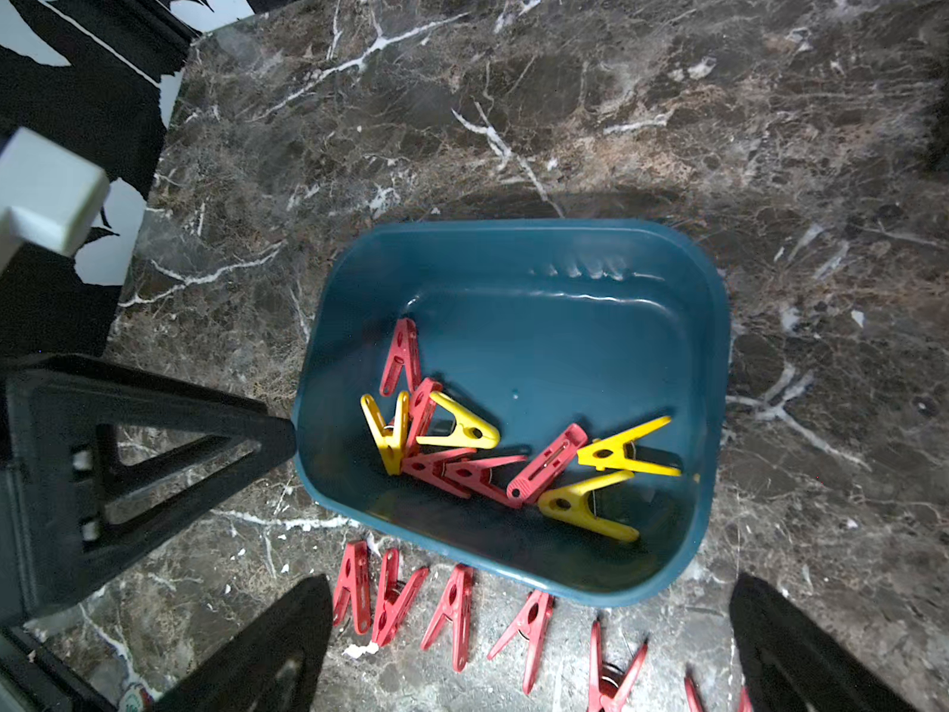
Which side of the red peg at 352,586 needs a block so the red clothespin at 535,613 can't slide sideways into it, left or right, from the camera's view? Right.
If the photo were rotated 90 degrees counterclockwise, would the red peg at 352,586 appear above or below the red clothespin at 535,613? Below.
